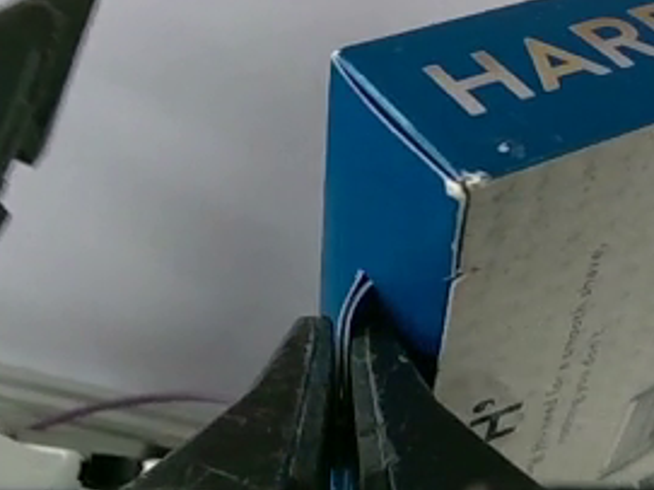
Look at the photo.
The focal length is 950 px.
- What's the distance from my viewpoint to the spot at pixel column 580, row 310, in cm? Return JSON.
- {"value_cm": 13.5}
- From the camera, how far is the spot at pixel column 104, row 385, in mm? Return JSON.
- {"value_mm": 762}
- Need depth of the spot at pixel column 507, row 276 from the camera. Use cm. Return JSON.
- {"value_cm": 12.2}
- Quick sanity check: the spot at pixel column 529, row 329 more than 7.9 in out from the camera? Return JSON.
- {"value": false}
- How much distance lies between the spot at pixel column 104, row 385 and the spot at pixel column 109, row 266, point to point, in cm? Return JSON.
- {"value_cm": 11.7}
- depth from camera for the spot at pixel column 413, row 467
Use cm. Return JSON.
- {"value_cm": 8.6}
